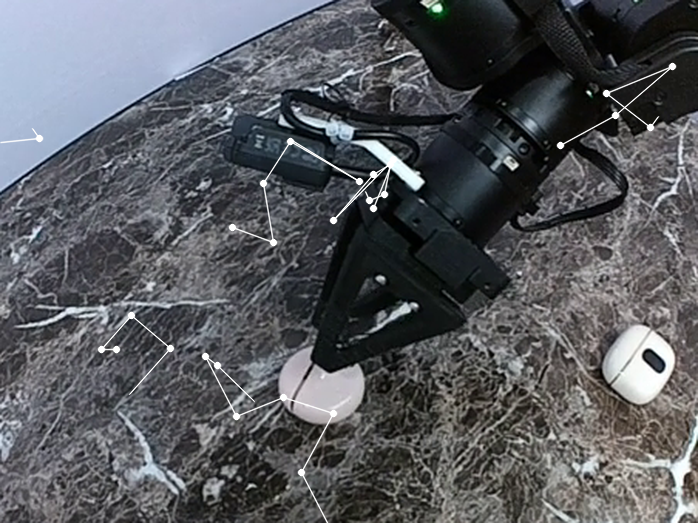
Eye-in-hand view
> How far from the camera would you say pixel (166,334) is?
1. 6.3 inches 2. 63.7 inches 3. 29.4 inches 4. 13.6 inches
4
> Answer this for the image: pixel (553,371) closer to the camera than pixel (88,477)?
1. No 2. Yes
1
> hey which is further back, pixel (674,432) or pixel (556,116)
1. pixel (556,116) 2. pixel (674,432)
2
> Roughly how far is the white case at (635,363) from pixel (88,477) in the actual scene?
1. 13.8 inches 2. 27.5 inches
1
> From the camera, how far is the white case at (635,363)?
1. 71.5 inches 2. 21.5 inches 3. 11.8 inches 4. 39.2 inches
3
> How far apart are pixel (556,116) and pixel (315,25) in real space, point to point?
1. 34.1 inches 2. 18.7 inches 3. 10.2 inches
2
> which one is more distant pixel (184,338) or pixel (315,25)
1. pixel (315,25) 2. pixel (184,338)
1
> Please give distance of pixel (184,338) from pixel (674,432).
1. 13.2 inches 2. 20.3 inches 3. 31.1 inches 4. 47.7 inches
1
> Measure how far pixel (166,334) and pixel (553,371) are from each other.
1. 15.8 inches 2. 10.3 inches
2
